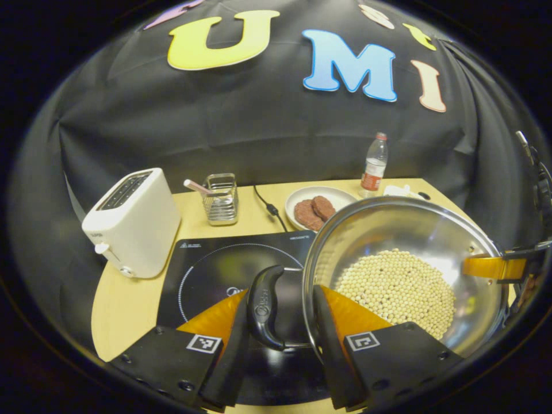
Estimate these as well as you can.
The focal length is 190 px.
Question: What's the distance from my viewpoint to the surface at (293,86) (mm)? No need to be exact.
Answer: 414 mm

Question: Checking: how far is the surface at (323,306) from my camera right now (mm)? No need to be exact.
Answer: 100 mm

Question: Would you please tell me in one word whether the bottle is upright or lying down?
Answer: Upright

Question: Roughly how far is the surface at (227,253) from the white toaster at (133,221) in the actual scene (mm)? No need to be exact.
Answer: 188 mm

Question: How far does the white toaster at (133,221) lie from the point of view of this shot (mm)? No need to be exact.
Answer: 249 mm

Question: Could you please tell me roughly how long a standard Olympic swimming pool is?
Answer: About 50 metres

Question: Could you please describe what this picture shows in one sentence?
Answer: A two-fingered gripper is in front of a table holding a white toaster, a black cooktop, a metal pan of small pale round pieces, a plate of brown patties and a bottle, with colourful letters on a black cloth behind.

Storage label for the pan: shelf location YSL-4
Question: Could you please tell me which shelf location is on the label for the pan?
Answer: The pan's shelf location is YSL-4.

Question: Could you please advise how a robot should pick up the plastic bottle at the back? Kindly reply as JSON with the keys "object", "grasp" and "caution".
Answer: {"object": "plastic bottle", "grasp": "close the fingers gently around the middle of the body and keep it upright", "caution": "avoid squeezing hard, as the plastic may deform"}

